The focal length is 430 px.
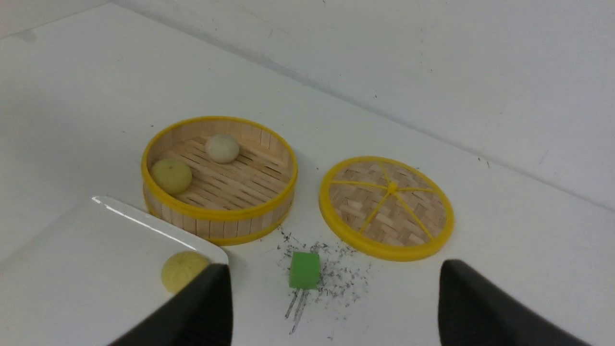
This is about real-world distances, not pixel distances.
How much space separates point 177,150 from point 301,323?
341 millimetres

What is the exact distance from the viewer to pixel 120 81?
853 mm

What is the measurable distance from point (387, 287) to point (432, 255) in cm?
10.1

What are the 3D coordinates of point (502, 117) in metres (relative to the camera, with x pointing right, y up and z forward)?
(0.342, 0.118, 0.808)

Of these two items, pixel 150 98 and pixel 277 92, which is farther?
pixel 277 92

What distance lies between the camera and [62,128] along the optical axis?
28.61 inches

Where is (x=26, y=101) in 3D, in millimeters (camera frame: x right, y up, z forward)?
(-507, 139, 763)

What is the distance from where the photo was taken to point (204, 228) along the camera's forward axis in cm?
58.2

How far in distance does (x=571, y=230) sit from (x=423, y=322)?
0.36 m

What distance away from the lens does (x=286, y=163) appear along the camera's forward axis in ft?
2.27

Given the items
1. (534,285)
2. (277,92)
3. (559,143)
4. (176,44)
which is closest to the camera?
(534,285)

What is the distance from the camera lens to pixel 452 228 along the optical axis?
682 mm

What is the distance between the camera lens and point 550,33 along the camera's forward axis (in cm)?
69.3

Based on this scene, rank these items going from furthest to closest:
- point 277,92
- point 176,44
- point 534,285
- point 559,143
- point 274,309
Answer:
point 176,44 > point 277,92 > point 559,143 > point 534,285 > point 274,309

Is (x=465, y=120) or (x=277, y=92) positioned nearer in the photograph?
(x=465, y=120)

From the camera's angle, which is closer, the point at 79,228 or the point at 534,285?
the point at 79,228

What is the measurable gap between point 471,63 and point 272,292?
532 millimetres

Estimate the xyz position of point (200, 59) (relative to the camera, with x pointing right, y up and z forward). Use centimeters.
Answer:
(-25.8, 26.8, 96.7)

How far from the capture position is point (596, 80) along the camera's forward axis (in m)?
0.70

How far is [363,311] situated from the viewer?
1.850 ft

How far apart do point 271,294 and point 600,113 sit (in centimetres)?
61.1

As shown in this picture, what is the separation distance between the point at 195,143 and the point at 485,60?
1.698 feet

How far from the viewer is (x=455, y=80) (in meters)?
0.81
